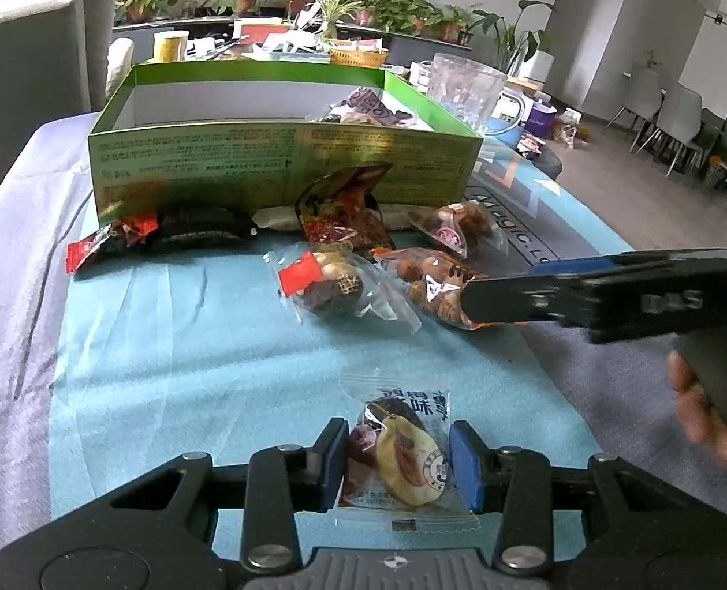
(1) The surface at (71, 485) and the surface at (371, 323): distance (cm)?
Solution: ~16.6 centimetres
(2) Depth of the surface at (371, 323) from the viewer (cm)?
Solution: ~23.0 centimetres
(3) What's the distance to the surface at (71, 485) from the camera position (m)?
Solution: ~0.129 metres
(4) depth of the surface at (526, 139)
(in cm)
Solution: ~119.4 centimetres
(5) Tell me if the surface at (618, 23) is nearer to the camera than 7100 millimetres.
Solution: yep
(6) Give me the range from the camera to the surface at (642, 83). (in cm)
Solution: ~325.2 centimetres
